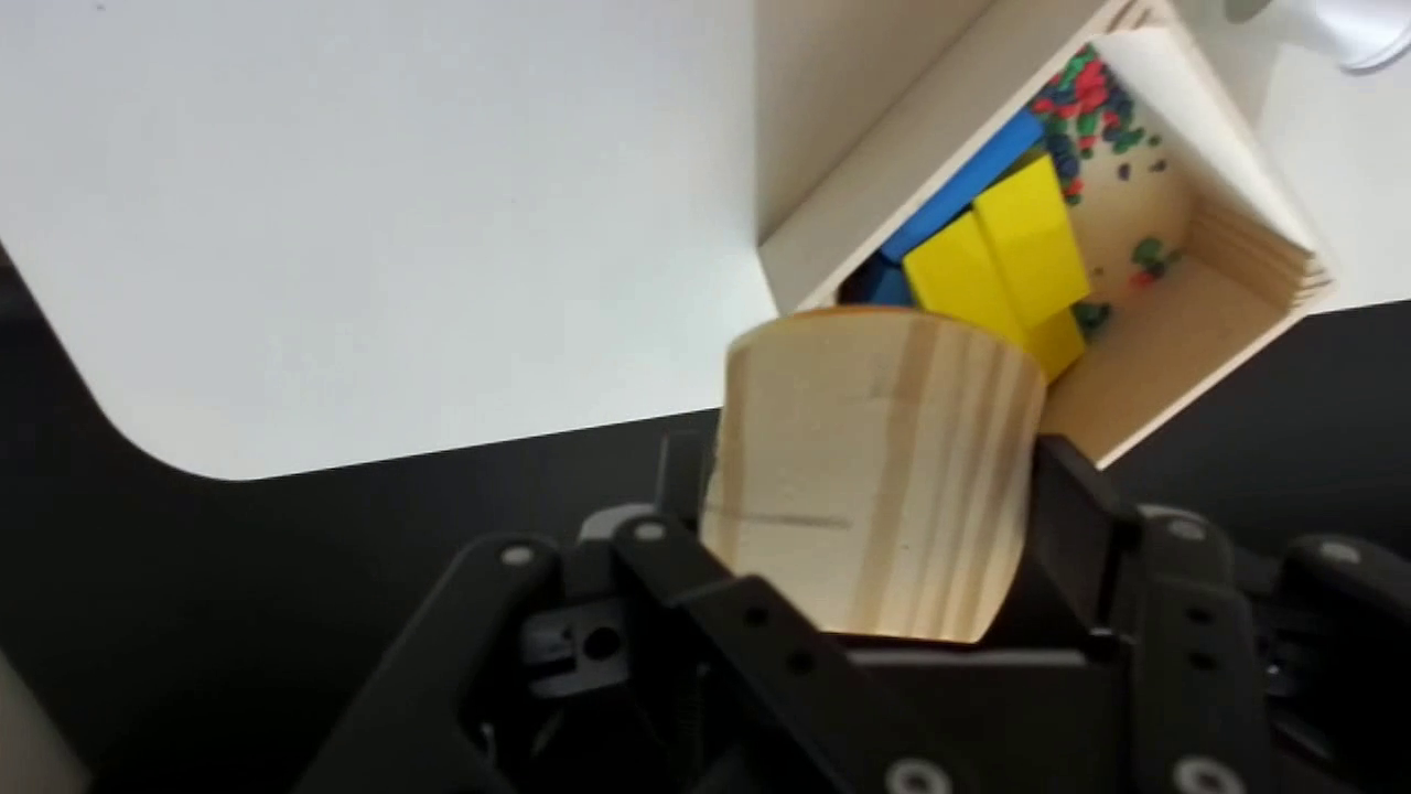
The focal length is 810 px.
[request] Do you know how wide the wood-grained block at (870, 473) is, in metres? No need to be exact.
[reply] 0.06 metres.
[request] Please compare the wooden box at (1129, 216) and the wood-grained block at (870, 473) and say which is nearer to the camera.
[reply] The wood-grained block.
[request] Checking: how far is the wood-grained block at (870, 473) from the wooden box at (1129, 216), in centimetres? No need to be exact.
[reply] 21 centimetres.
